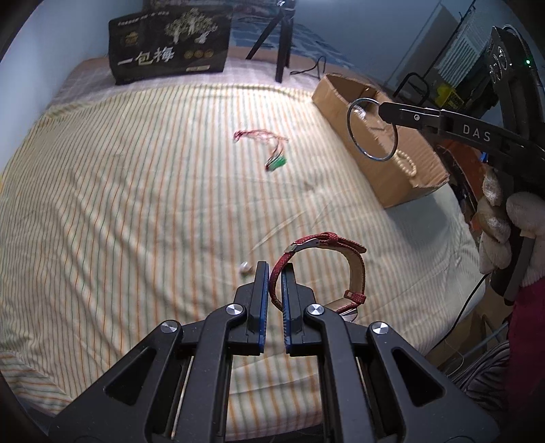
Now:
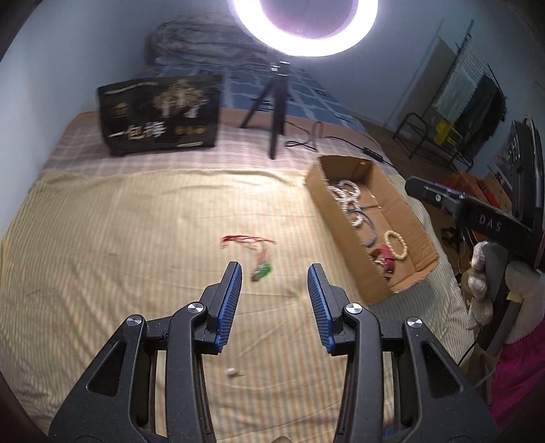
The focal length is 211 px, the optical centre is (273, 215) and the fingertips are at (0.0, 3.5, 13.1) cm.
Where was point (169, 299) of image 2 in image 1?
[176, 188]
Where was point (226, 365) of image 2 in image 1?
[239, 260]
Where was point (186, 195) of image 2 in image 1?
[196, 102]
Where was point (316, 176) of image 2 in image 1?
[325, 88]
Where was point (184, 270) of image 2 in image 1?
[194, 160]
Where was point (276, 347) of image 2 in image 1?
[295, 238]
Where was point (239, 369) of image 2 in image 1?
[254, 265]
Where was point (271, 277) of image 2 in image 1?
[286, 168]
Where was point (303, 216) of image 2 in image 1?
[313, 124]
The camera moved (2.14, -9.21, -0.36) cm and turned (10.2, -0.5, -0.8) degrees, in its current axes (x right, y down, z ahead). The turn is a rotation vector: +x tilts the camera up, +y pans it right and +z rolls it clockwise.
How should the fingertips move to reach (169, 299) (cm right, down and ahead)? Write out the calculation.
Match in image 1: (176, 188)
Lens distortion: too large to triangulate
Depth ≈ 21.2 cm
Right of the camera ≈ -12.3 cm
Down from the camera ≈ 9.9 cm
From the fingertips = (right, down, depth) - fingertips = (-12.3, 9.9, 21.2) - (0.0, 3.5, 13.1) = (-12.3, 6.4, 8.1) cm
If I closed now, would that point be between the fingertips? no
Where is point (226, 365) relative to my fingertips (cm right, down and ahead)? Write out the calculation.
Match in image 1: (239, 260)
Lens distortion: too large to triangulate
Depth ≈ 18.6 cm
Right of the camera ≈ -5.2 cm
Down from the camera ≈ 16.6 cm
From the fingertips = (right, down, depth) - fingertips = (-5.2, 16.6, 18.6) - (0.0, 3.5, 13.1) = (-5.2, 13.1, 5.5) cm
If I closed now, would that point be between the fingertips? no
